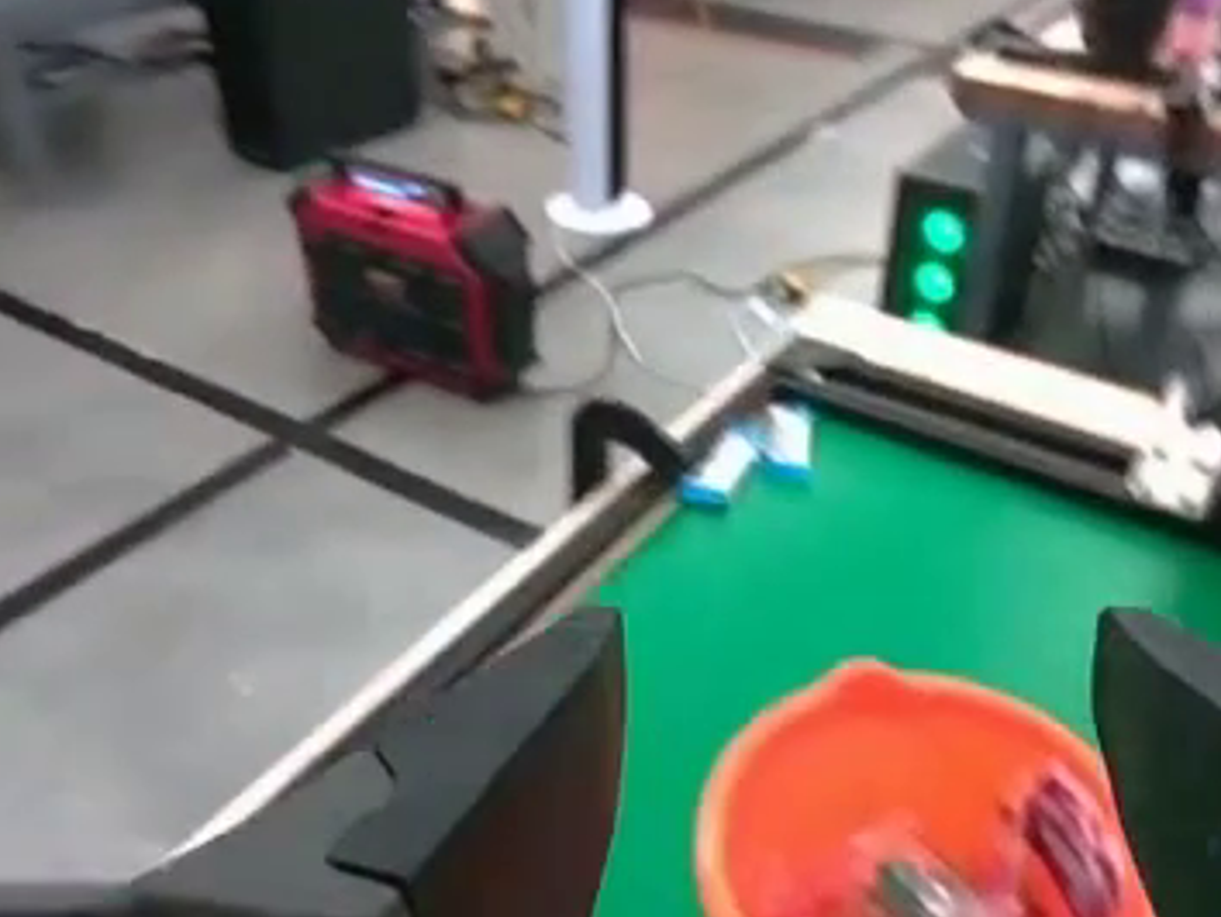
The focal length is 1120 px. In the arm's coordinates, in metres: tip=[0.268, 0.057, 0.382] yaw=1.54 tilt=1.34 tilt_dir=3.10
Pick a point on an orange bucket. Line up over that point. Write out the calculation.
Orange bucket: at (891, 742)
Where the gripper would land: below the picture
Offset right in the picture ≈ 0.053 m
Offset up in the picture ≈ 0.249 m
Picture right, in the arm's axes = (cos(yaw), sin(yaw)) = (cos(1.54), sin(1.54)) = (0.031, 1.000)
Picture up, in the arm's axes = (-sin(yaw), cos(yaw)) = (-1.000, 0.031)
Move = offset right * picture right + offset up * picture up = 0.053 * (0.031, 1.000) + 0.249 * (-1.000, 0.031) = (-0.247, 0.061) m
Goal = tip + move = (0.268, 0.057) + (-0.247, 0.061) = (0.021, 0.118) m
Length of the move = sqrt((-0.247)^2 + 0.061^2) = 0.254 m
Lined up to begin with (within 0.02 m)? 0.254 >= 0.02, so no
